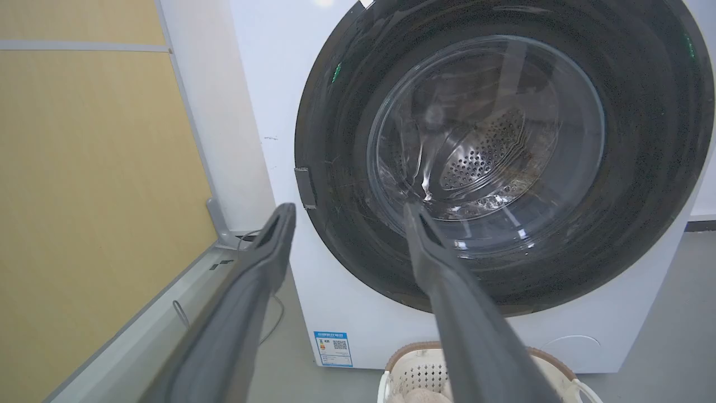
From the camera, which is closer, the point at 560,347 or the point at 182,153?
the point at 560,347

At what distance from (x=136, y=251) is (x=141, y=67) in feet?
1.698

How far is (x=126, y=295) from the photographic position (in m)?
0.733

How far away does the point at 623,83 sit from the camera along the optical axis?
28.9 cm

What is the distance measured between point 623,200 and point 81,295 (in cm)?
106.0

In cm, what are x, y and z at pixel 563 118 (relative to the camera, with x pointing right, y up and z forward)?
(27.7, 10.0, 35.4)

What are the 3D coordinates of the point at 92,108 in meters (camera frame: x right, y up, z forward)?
(-0.627, 0.207, 0.631)

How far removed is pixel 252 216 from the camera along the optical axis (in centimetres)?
109.5

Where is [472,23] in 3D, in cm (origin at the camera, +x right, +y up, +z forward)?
(13.0, 18.8, 29.4)

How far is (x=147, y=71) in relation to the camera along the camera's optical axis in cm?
76.5

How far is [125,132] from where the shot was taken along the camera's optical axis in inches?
28.09

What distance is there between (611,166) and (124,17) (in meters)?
1.076

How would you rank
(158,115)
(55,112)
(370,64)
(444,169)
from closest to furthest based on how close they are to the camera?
(370,64), (444,169), (55,112), (158,115)

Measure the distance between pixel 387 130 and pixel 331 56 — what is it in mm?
130

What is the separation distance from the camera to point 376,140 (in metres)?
0.396

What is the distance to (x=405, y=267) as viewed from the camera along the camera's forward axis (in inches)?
16.83

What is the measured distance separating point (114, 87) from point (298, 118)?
2.154ft

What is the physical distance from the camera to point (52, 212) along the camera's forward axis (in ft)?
1.851

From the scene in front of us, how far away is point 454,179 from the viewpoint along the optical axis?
1.421ft

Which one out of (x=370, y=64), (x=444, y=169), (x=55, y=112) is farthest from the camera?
(x=55, y=112)

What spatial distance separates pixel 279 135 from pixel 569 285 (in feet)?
1.531

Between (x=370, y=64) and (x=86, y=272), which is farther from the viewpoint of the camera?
(x=86, y=272)

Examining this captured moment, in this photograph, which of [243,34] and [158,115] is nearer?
[243,34]
